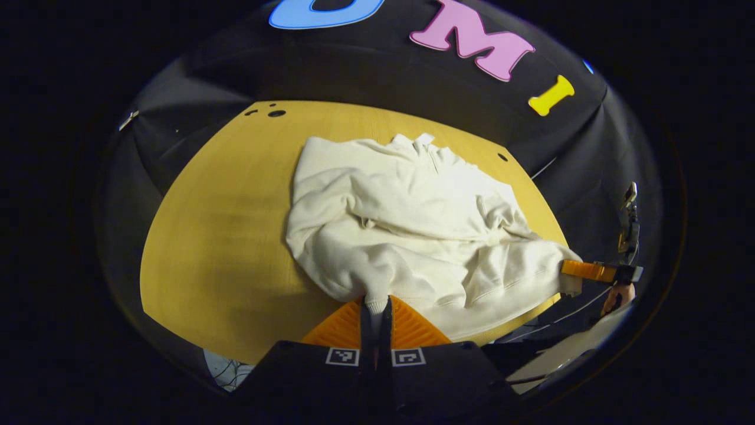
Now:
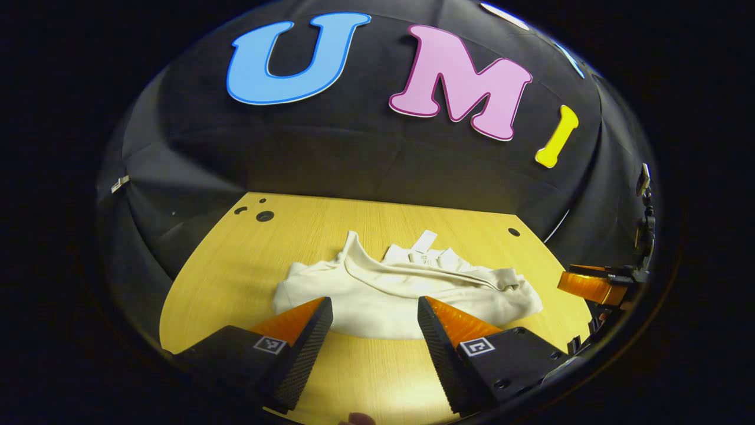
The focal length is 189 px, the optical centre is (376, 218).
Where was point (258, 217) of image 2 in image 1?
[269, 115]
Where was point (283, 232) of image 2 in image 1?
[291, 130]
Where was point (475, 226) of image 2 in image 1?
[468, 145]
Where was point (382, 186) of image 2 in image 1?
[389, 96]
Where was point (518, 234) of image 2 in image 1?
[506, 160]
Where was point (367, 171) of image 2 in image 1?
[378, 82]
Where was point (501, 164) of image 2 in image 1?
[496, 98]
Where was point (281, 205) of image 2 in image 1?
[291, 107]
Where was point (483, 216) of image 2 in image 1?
[476, 140]
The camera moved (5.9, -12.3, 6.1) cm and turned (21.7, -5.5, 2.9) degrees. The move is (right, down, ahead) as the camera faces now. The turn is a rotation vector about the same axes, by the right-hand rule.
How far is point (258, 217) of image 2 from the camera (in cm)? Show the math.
In image 1: (269, 115)
Lens distortion: too large to triangulate
Depth by eye ≈ 45.8 cm
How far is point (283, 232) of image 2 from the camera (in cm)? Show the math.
In image 1: (291, 130)
Lens distortion: too large to triangulate
Depth by eye ≈ 42.9 cm
